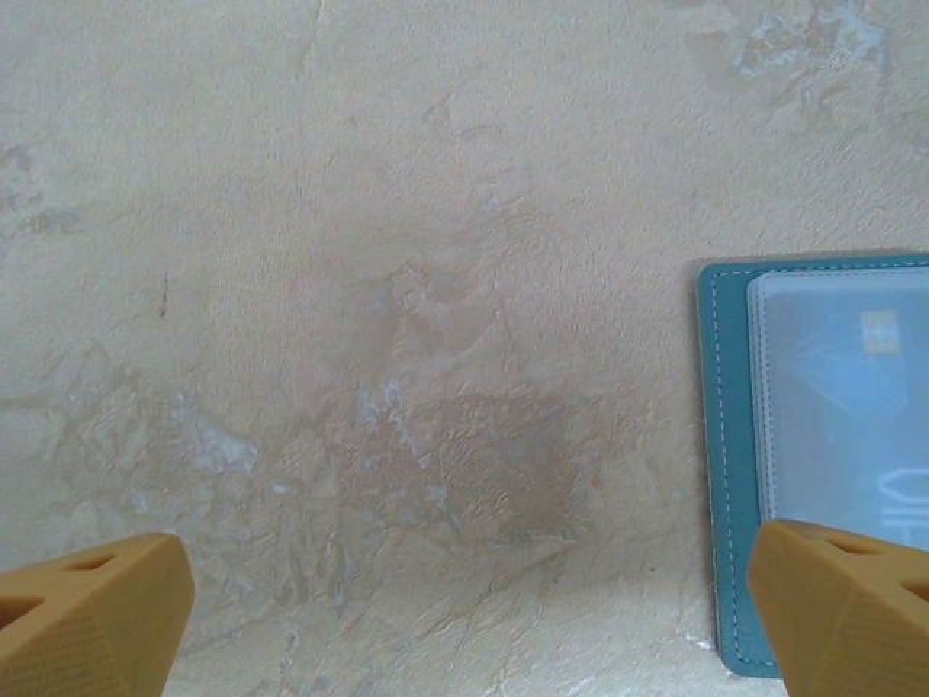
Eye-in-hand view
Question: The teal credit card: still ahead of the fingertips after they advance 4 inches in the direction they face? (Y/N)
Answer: N

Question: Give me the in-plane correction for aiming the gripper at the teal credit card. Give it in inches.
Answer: 3.5 inches right, then 0.4 inches up

